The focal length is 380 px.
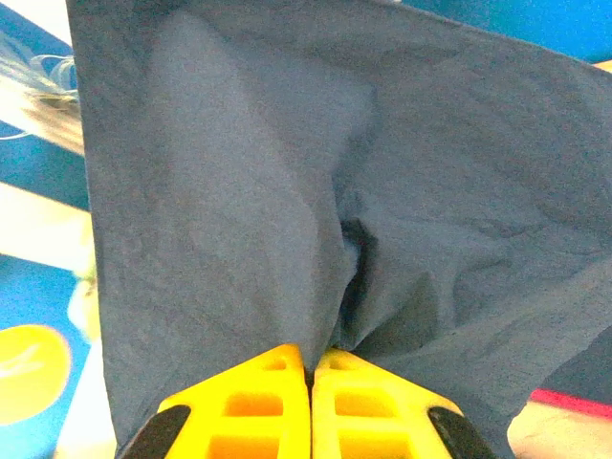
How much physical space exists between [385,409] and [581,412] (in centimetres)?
30.1

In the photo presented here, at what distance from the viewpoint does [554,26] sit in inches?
10.49

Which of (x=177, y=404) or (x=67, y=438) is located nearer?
(x=177, y=404)

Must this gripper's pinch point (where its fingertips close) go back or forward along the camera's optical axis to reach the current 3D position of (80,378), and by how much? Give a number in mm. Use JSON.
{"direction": "forward", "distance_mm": 606}

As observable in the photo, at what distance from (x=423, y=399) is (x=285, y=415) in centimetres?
2.5

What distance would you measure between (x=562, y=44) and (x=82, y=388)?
34.05 inches

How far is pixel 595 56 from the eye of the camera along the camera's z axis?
0.282m

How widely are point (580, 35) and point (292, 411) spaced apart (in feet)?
1.100

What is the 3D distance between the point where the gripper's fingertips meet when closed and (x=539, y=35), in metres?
0.308

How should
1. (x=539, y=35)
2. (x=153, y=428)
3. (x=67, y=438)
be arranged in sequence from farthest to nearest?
1. (x=67, y=438)
2. (x=539, y=35)
3. (x=153, y=428)

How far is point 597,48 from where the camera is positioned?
276mm

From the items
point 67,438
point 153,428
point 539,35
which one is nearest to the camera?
point 153,428

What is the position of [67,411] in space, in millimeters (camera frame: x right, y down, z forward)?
(-436, 335, 684)

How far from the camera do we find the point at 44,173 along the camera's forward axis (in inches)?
25.77

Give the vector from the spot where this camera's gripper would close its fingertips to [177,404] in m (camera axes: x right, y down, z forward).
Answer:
(-0.023, -0.004, -0.030)

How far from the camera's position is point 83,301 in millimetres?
556

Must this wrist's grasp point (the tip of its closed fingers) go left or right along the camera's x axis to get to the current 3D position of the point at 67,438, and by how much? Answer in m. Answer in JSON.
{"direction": "left", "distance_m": 0.437}

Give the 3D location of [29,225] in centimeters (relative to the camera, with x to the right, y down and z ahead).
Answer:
(-47.3, -0.8, 63.9)

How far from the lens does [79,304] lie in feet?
1.857

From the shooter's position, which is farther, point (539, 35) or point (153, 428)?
point (539, 35)

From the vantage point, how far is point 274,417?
0.061 meters

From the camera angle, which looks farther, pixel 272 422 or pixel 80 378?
pixel 80 378

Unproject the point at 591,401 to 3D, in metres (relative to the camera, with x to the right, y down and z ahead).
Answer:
(0.212, 0.127, 0.276)

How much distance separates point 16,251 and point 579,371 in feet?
2.553

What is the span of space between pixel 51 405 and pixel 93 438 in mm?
111

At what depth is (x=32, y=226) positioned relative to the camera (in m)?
0.643

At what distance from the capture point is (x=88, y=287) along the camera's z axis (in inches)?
21.66
